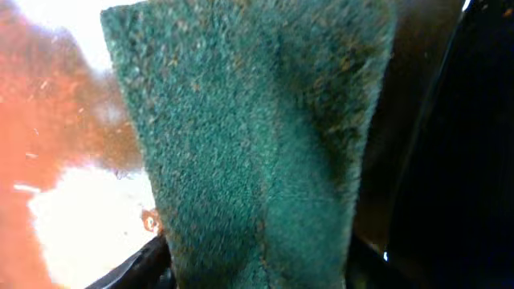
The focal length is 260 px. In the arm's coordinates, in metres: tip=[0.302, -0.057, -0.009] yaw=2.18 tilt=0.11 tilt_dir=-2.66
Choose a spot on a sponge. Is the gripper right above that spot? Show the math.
Sponge: at (249, 75)
Going straight down, the gripper lands at: (255, 237)
Error right in the image: about -0.002 m
Error up in the image: about 0.060 m
Image right, in the arm's axes = (cos(yaw), sin(yaw)) = (cos(2.18), sin(2.18)) = (-0.572, 0.820)
Image up, in the arm's axes = (-sin(yaw), cos(yaw)) = (-0.820, -0.572)
Move = error right * image right + error up * image up = -0.002 * (-0.572, 0.820) + 0.060 * (-0.820, -0.572) = (-0.048, -0.036) m
Goal = tip + move = (0.302, -0.057) + (-0.048, -0.036) = (0.254, -0.093) m
Length of the move = sqrt((-0.048)^2 + (-0.036)^2) = 0.060 m
Lined up (within 0.02 m)? 0.060 >= 0.02, so no
